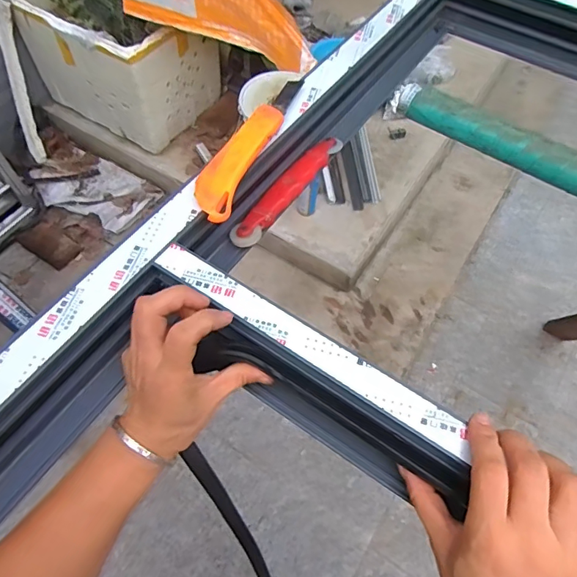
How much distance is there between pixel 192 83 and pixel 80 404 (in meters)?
1.649

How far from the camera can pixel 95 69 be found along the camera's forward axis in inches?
64.09

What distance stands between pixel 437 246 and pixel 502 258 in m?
0.256

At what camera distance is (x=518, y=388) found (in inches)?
60.25

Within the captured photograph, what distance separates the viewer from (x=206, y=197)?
414mm

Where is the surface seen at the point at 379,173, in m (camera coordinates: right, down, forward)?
(0.359, -0.451, 1.825)

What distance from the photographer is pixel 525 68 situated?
243.9 cm

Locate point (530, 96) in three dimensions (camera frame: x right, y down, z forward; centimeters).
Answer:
(120.6, -95.7, 231.0)

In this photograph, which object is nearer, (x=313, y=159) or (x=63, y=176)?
(x=313, y=159)

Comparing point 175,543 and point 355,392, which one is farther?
point 175,543

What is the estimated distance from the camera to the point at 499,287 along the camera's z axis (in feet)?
5.850

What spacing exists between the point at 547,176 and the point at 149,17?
1.323 meters

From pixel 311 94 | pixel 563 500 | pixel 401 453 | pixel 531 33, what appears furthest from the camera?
pixel 531 33

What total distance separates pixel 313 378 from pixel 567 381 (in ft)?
5.167

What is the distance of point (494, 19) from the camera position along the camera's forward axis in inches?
28.60

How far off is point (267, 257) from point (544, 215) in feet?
3.940

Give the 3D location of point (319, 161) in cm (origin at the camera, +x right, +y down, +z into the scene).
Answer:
(3.7, -14.7, 53.8)

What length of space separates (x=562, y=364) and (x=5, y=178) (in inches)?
82.22

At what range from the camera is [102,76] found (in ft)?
5.332

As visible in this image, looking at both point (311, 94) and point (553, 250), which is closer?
point (311, 94)

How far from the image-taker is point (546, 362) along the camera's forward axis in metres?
1.626

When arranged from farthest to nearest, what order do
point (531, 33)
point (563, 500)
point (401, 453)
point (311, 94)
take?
point (531, 33), point (311, 94), point (401, 453), point (563, 500)

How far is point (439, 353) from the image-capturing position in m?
1.626
